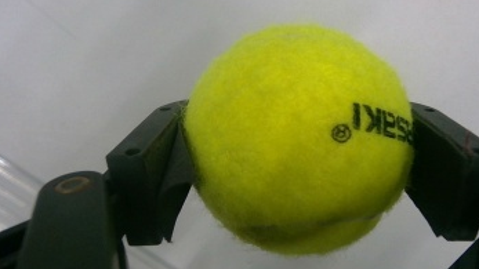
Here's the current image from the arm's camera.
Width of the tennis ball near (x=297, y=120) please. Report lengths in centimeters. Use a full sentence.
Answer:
The width across the tennis ball near (x=297, y=120) works out to 6.6 cm.
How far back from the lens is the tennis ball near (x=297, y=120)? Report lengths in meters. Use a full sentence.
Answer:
The camera is separated from the tennis ball near (x=297, y=120) by 0.077 m.
